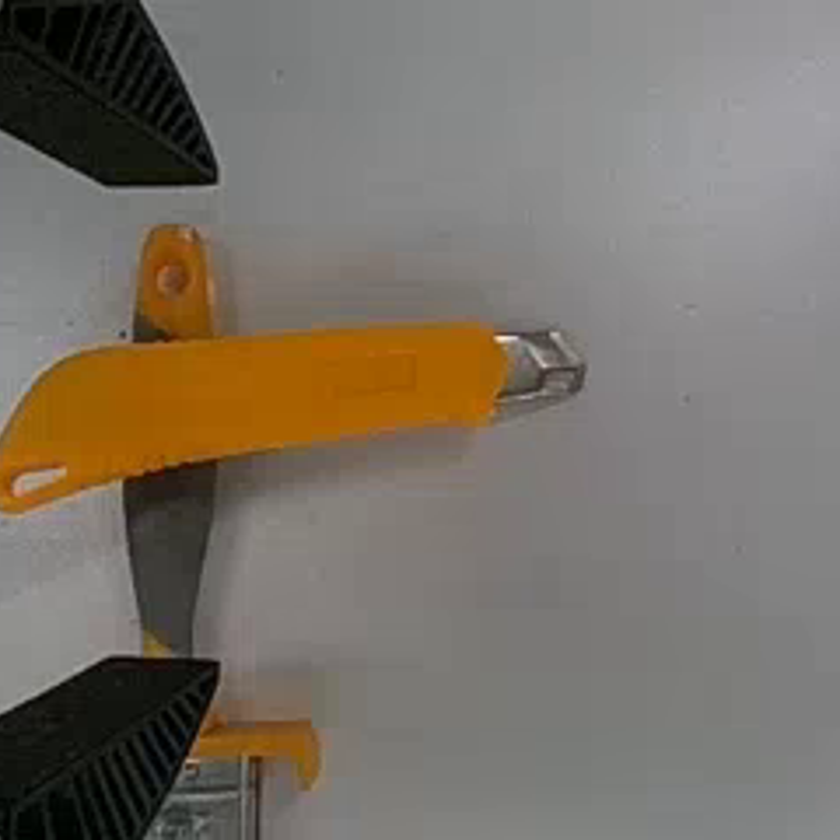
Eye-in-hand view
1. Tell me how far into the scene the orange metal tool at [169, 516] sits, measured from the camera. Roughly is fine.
approximately 200 mm
